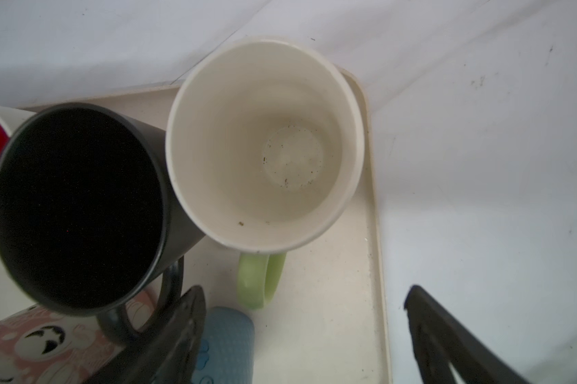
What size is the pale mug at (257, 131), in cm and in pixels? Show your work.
True span ≈ 8.2 cm
Edge pixels: (211, 55), (319, 235)
Span in pixels = √((319 − 211)² + (235 − 55)²) = 210 px
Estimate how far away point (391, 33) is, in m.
0.190
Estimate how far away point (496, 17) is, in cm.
18.3
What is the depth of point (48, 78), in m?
0.219
